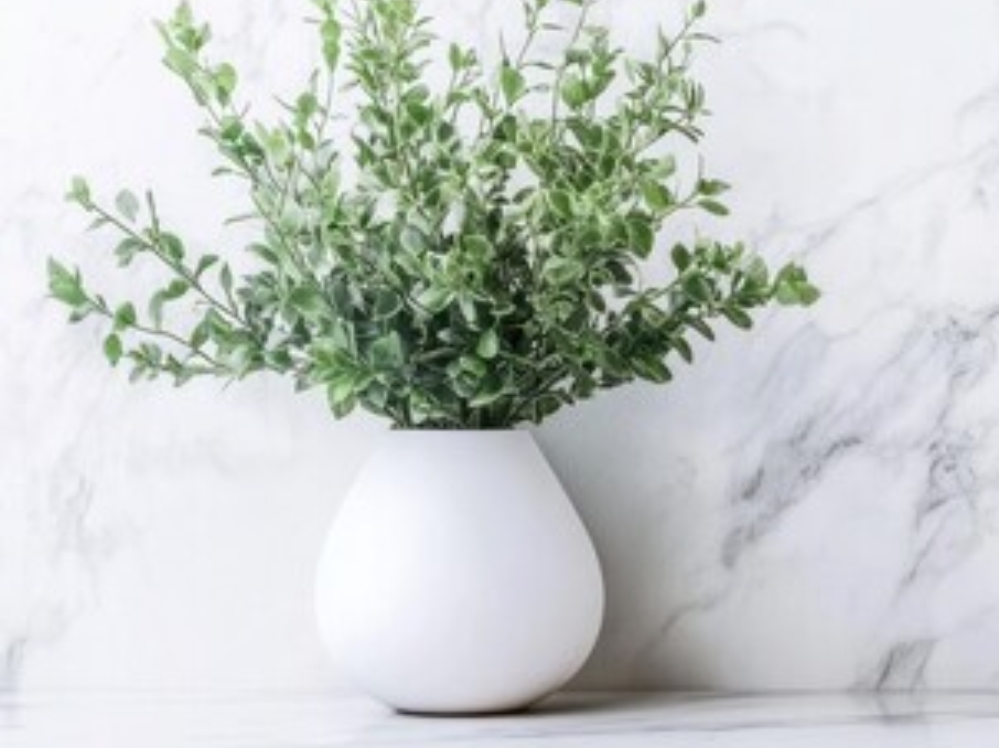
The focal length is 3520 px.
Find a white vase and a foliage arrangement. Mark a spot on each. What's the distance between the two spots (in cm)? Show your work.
White vase: at (458, 574), depth ≈ 175.6 cm
Foliage arrangement: at (441, 216), depth ≈ 175.2 cm
Difference in the image plane ≈ 17.8 cm
Depth difference = 175.6 - 175.2 = 0.4 cm
Distance = sqrt(difference in the image plane^2 + depth difference^2) = sqrt(17.8^2 + 0.4^2) = 17.8 cm
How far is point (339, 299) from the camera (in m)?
1.761
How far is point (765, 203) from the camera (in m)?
1.894
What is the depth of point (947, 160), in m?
1.892
